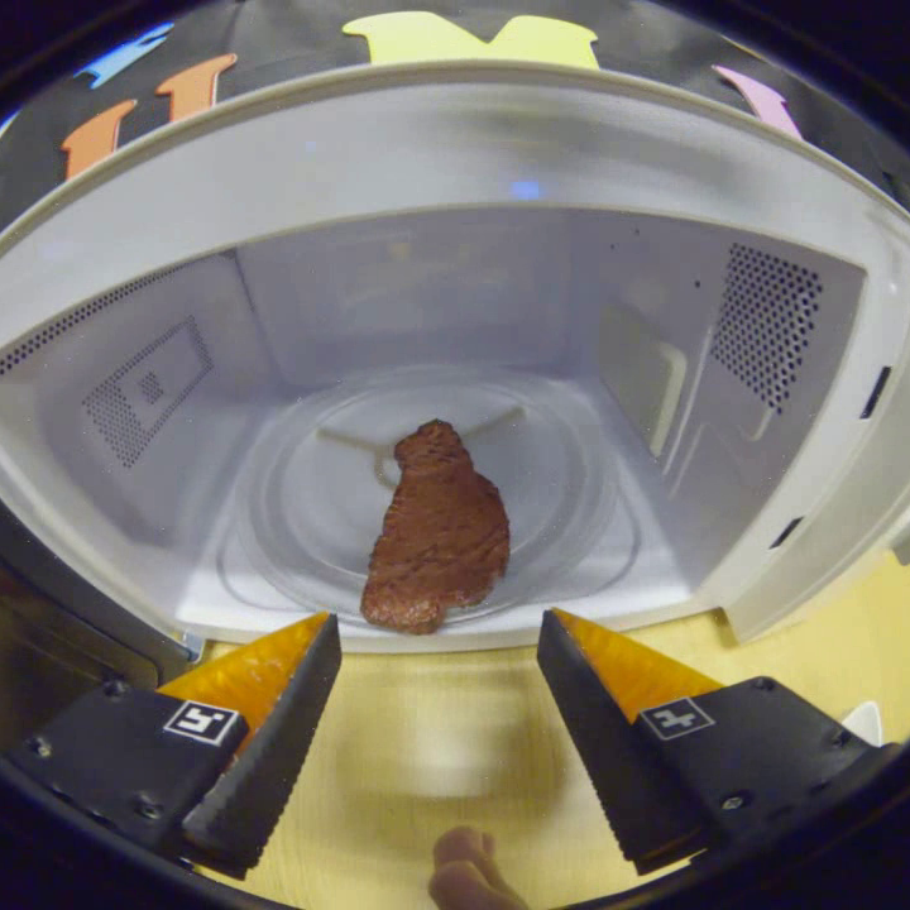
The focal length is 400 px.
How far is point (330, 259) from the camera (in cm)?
30.5
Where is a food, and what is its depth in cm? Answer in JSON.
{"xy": [436, 570], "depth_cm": 20.9}
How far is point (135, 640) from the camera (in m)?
0.17
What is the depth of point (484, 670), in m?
0.20
